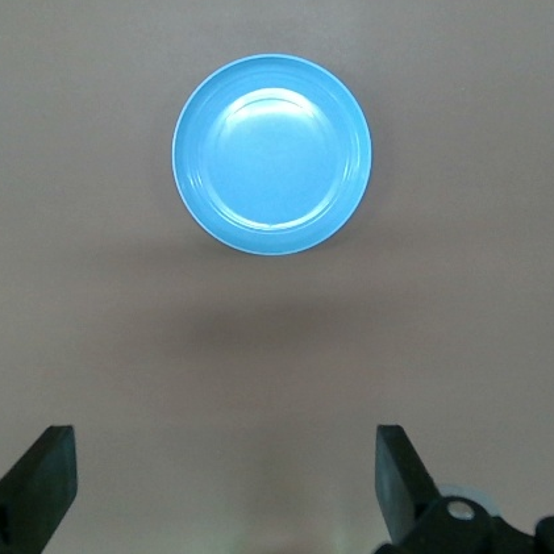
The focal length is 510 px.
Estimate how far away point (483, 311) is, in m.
0.564
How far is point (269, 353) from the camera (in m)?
0.577
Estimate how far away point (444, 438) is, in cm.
59.9
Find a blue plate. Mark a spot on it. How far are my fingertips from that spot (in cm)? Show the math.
Where the fingertips would meet: pixel (227, 436), depth ≈ 16.4 cm
Blue plate: pixel (271, 138), depth ≈ 52.0 cm
Ahead = object depth − fingertip depth = 52.0 − 16.4 = 35.6 cm
Right of the fingertips ≈ 2.3 cm
Down from the fingertips ≈ -16.9 cm
Total distance = √(ahead² + right² + down²) = √(35.6² + 2.3² + (-16.9)²) = 39.5 cm
